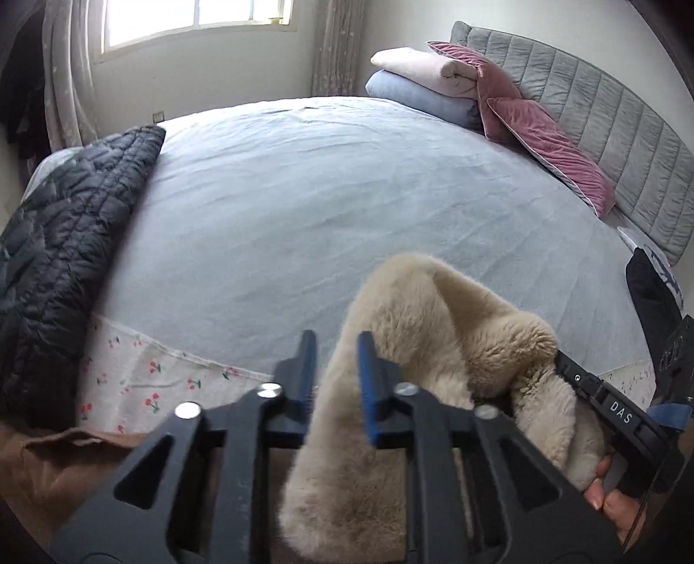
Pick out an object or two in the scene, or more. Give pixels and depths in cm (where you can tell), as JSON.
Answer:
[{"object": "padded headboard", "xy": [607, 135]}, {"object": "dark quilted jacket", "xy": [57, 243]}, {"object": "bed", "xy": [330, 195], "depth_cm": 36.3}, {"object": "cherry-print mattress cover", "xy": [139, 369], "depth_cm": 15.9}]

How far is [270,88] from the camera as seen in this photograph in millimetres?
1566

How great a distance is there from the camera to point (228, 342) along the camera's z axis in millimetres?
193

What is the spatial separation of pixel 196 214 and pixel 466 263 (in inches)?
13.66

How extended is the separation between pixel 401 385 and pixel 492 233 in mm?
367

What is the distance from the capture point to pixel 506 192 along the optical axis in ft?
1.58

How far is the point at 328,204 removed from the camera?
34.4cm

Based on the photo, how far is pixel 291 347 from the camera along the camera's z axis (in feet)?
0.65

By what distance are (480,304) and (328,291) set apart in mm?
133

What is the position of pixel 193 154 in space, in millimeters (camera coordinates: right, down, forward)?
(-303, -254, 460)

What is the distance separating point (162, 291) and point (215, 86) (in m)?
1.86

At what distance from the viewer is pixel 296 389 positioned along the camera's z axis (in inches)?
3.14

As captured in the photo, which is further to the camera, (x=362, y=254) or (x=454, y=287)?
(x=362, y=254)

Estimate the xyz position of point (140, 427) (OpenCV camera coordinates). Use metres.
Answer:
(-0.140, 0.107, 0.127)

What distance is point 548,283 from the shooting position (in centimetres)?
29.6

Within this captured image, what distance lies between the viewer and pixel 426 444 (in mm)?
56

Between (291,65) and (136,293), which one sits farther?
(291,65)

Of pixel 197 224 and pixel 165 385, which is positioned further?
pixel 197 224
